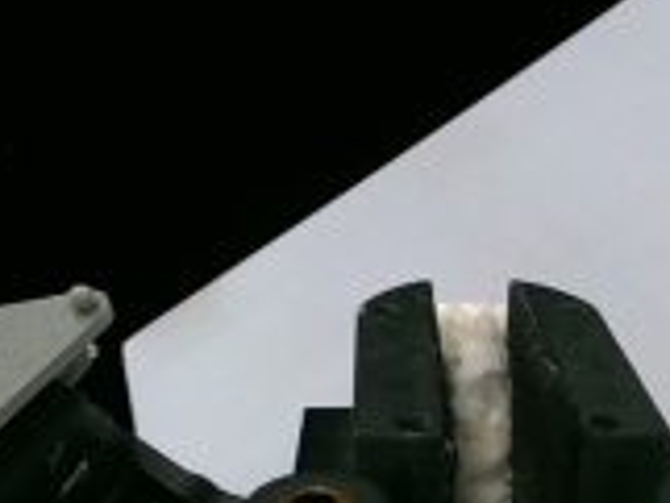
**What's the distance from my viewpoint to the spot at [18, 388]?**
That's 7.2 inches.

**How far is the spot at [197, 284] from me, looking through this camera?**
Around 50.0 inches.

**What's the z-distance of the spot at [185, 313] from the camera?**
The camera is 21.5 inches from the spot at [185, 313].

**How far do you reckon the spot at [2, 372] is from the spot at [185, 313]?**
Close to 14.3 inches.

**The spot at [289, 446] or the spot at [255, 338]: which one is nearer the camera?**
The spot at [289, 446], I think.

